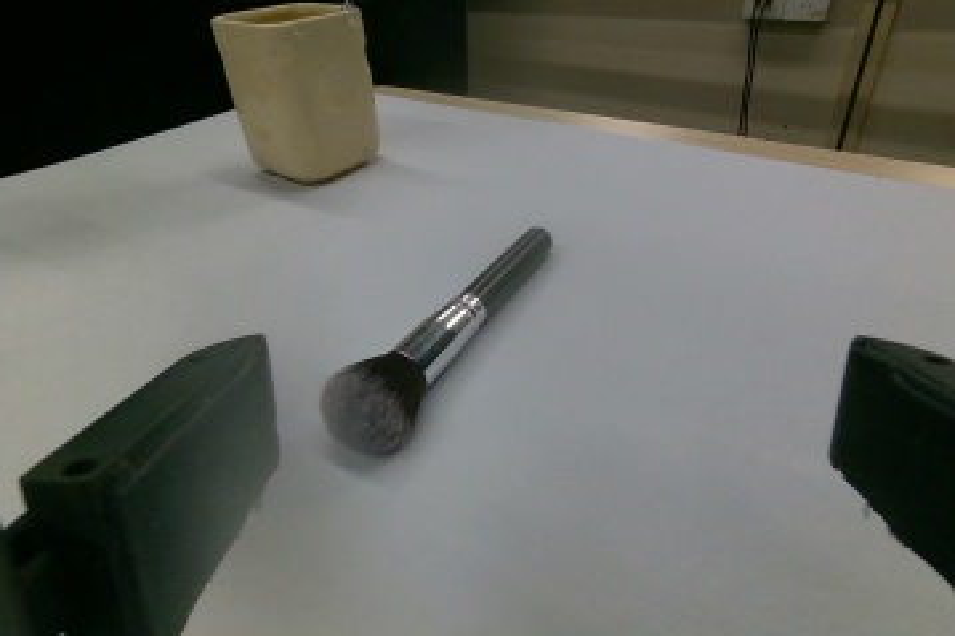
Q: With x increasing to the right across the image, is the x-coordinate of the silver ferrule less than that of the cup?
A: no
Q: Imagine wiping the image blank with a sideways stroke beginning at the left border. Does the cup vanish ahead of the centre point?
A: yes
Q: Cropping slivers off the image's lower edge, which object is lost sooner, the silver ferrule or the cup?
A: the silver ferrule
